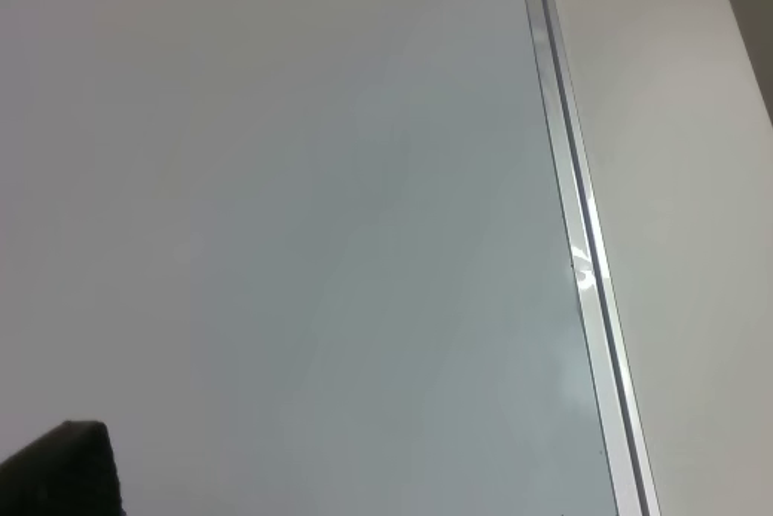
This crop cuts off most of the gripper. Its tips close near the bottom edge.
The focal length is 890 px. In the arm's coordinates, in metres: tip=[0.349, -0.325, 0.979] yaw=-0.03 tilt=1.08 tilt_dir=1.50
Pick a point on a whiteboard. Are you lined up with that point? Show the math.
Whiteboard: pixel (286, 259)
Spot straight below the gripper: below the picture
Offset right in the picture ≈ -0.075 m
Offset up in the picture ≈ 0.221 m
Picture right, in the arm's axes = (cos(yaw), sin(yaw)) = (cos(-0.03), sin(-0.03)) = (1.000, -0.030)
Picture up, in the arm's axes = (-sin(yaw), cos(yaw)) = (0.030, 1.000)
Move = offset right · picture right + offset up · picture up = -0.075 · (1.000, -0.030) + 0.221 · (0.030, 1.000) = (-0.068, 0.223) m
Goal = tip + move = (0.349, -0.325) + (-0.068, 0.223) = (0.281, -0.102) m
Length of the move = √((-0.068)² + 0.223²) = 0.233 m
Lined up (within 0.02 m)? 0.233 ≥ 0.02, so no
